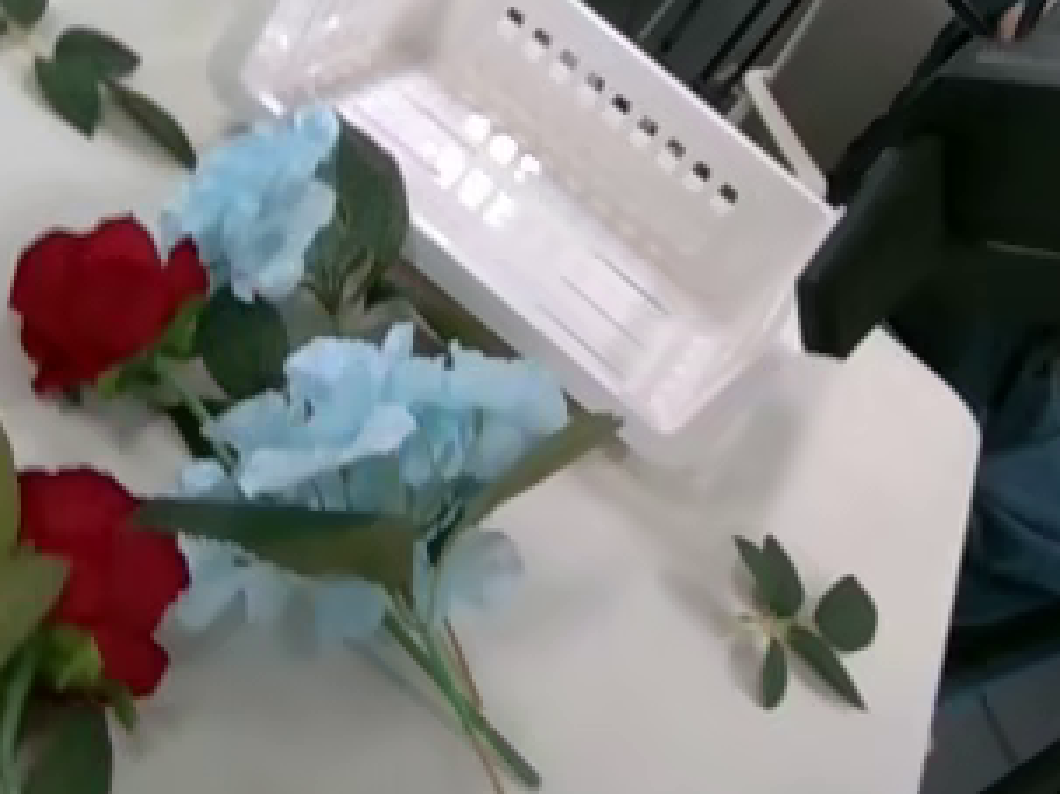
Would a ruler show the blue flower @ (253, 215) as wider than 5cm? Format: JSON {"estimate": true}
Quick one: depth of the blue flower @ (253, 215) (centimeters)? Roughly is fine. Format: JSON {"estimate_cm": 63}
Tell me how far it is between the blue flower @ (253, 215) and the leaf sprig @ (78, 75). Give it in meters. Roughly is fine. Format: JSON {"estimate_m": 0.19}
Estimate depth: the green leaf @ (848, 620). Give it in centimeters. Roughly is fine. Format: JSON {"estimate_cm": 80}
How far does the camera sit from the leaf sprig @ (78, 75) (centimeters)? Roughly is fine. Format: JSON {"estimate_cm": 75}
